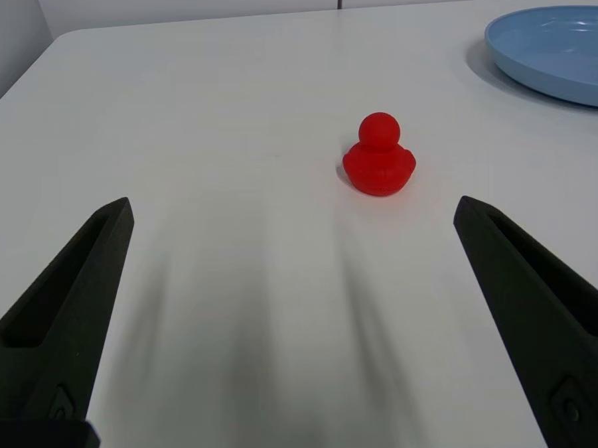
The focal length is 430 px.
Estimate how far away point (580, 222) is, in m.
0.25
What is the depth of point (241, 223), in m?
0.27
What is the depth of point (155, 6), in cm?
56.5
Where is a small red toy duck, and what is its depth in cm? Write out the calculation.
Pixel: (380, 162)
Edge pixels: (363, 192), (398, 126)
Size in the image = sqrt((398 - 363)^2 + (192 - 126)^2) = 75 px
Real size ≈ 4.8 cm
Distance from the camera = focal length * real size / size in the image = 430 * 4.8 / 75 = 27.5 cm
